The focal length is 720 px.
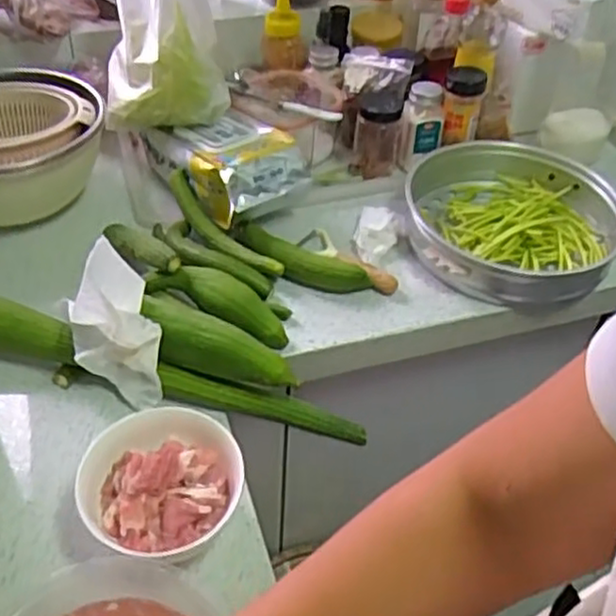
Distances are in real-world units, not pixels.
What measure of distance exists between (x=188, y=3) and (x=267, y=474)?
2.164 feet

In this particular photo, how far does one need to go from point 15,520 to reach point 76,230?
0.381m

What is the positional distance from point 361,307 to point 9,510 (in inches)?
15.89

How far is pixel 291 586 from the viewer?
39.1 centimetres

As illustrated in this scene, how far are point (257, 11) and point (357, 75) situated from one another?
0.253 meters

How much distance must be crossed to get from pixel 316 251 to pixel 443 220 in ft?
0.573

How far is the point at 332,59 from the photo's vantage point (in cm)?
102.1

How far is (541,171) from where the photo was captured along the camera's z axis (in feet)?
3.113

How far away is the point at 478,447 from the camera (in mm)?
362

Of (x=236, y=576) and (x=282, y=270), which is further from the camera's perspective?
(x=282, y=270)

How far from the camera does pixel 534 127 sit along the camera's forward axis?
104.3 centimetres

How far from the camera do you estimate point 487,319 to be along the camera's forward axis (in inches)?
32.11

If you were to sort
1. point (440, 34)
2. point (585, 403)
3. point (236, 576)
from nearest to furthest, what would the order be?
point (585, 403) → point (236, 576) → point (440, 34)

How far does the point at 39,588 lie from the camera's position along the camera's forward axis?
1.820 feet

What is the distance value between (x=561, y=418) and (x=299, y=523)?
94.9 centimetres

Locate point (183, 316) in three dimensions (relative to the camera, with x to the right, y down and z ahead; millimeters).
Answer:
(-117, 8, 669)

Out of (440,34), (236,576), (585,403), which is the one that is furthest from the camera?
(440,34)

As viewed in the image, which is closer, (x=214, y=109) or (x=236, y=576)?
(x=236, y=576)

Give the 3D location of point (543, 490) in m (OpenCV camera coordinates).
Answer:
(0.102, 0.079, 0.320)

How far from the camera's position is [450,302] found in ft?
2.682

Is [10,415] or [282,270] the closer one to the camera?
[10,415]

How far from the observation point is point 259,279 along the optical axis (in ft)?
2.598

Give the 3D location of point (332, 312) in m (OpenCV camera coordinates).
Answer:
(0.026, 0.004, 0.789)
